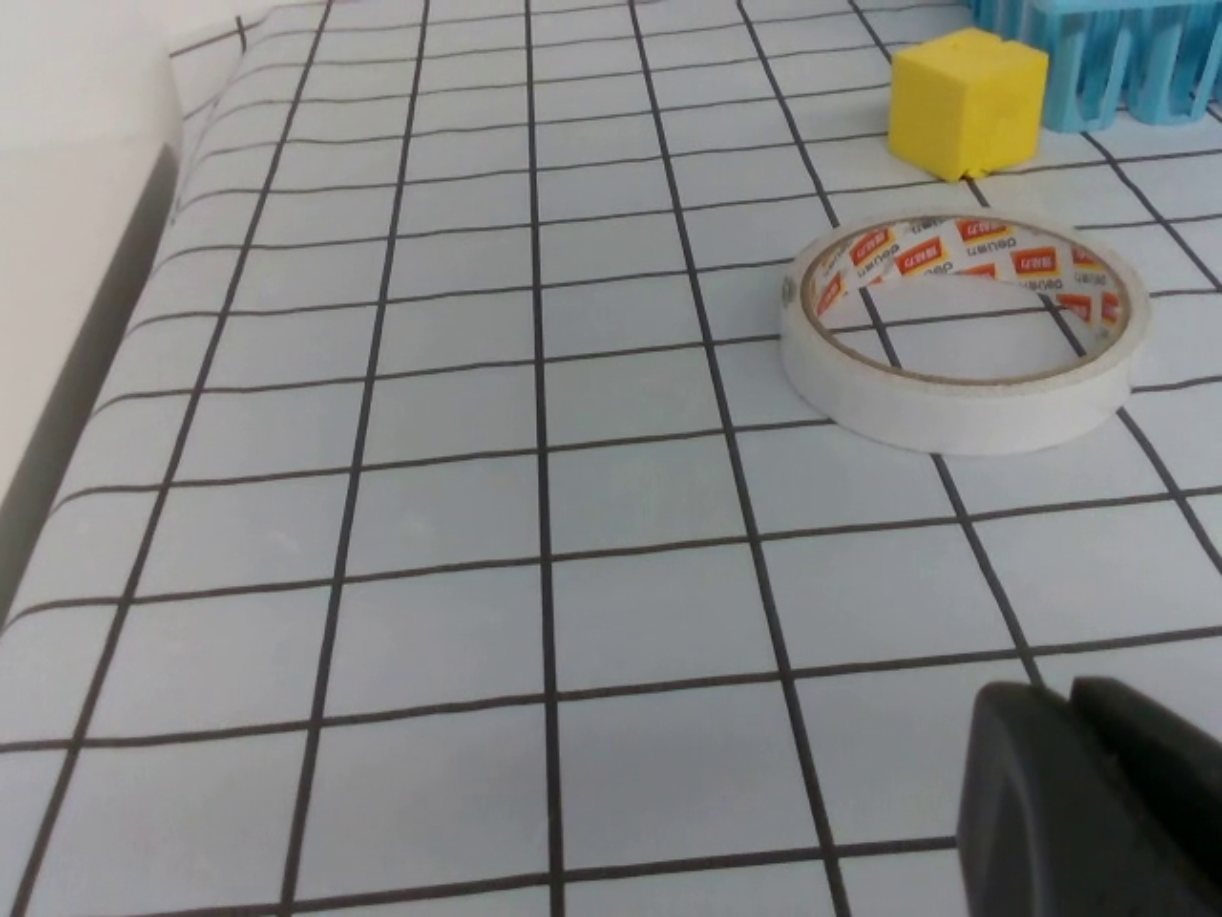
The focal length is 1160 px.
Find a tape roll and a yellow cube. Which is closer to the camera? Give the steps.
Tape roll: pixel (965, 325), depth ≈ 36.4 cm
Yellow cube: pixel (969, 100), depth ≈ 41.7 cm
Compare the depths: 36.4 < 41.7
Closer: tape roll
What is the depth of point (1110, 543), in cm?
28.6
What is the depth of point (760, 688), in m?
0.258
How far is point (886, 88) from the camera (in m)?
0.513
